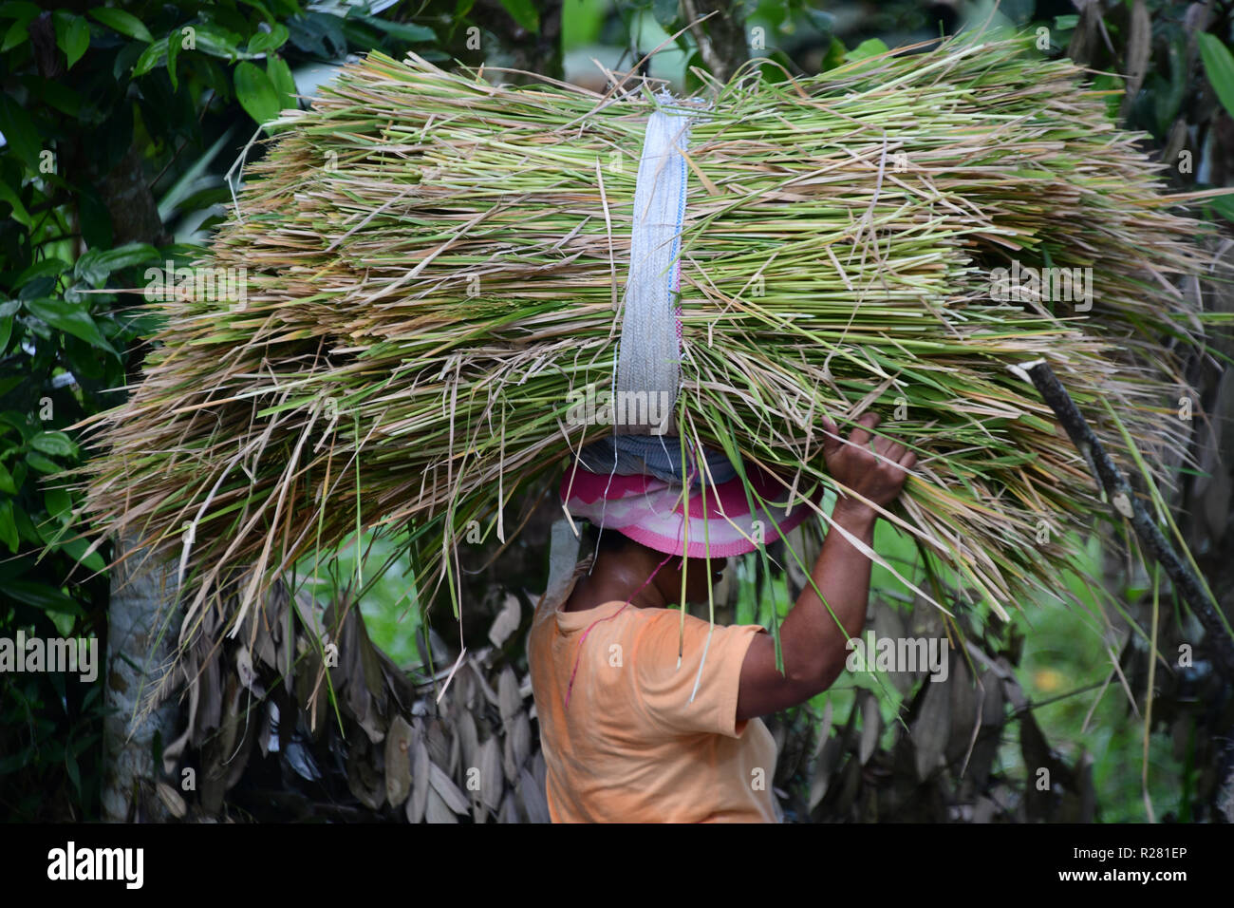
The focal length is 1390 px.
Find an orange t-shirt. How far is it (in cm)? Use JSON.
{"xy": [645, 718], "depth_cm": 161.2}
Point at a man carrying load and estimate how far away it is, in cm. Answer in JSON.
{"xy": [654, 658], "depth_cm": 159.4}
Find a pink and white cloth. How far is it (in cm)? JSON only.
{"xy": [682, 510], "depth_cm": 164.8}
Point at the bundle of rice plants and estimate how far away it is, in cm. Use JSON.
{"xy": [777, 307], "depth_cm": 150.9}
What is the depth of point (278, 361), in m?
1.60
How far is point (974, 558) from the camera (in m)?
1.50
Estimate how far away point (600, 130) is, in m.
1.63
